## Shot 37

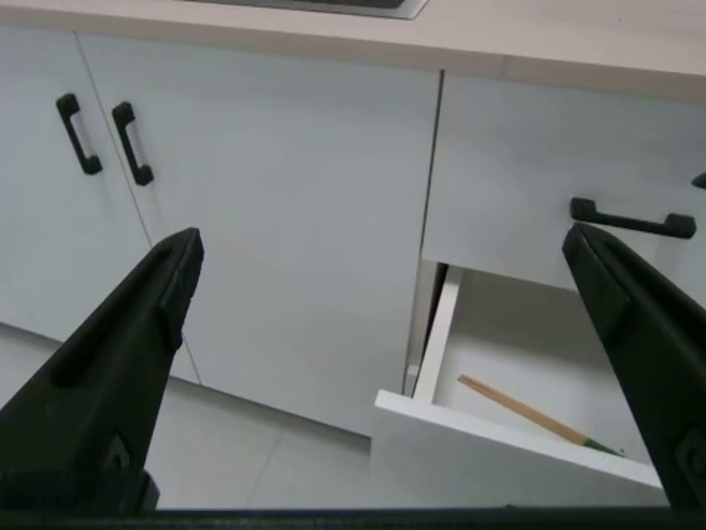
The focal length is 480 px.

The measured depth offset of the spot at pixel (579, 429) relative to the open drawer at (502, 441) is 19 centimeters.
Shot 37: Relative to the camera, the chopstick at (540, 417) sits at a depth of 60 centimeters.
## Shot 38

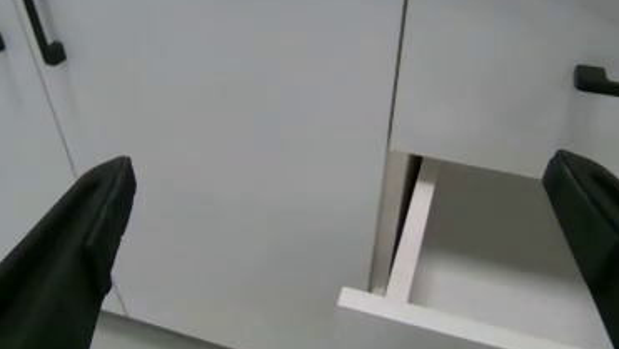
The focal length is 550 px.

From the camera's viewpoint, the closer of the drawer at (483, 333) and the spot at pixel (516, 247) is the drawer at (483, 333).
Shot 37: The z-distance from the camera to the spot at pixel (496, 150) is 44 centimeters.
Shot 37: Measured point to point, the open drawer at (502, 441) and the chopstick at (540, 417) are 23 centimeters apart.
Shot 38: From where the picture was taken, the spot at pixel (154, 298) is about 77 centimeters away.
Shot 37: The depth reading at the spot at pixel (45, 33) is 50 centimeters.
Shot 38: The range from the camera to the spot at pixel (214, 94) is 53 centimeters.
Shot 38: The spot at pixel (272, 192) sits 58 centimeters from the camera.
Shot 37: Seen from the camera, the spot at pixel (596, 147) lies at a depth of 41 centimeters.
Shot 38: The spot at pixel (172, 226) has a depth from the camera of 67 centimeters.
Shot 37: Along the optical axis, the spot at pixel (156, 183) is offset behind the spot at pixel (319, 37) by 18 centimeters.
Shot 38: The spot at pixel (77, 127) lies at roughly 61 centimeters from the camera.
